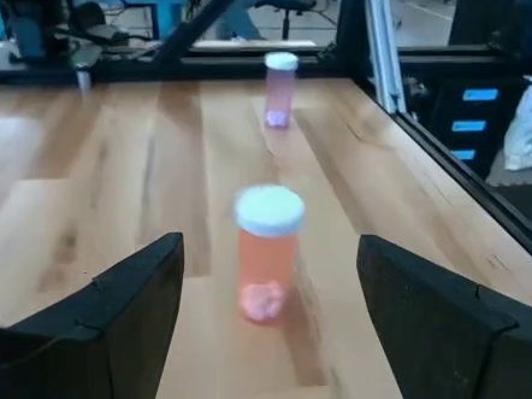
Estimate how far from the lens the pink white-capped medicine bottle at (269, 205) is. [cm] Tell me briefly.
Looking through the camera, the pink white-capped medicine bottle at (269, 205) is about 15.5 cm away.
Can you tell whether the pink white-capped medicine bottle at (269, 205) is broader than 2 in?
no
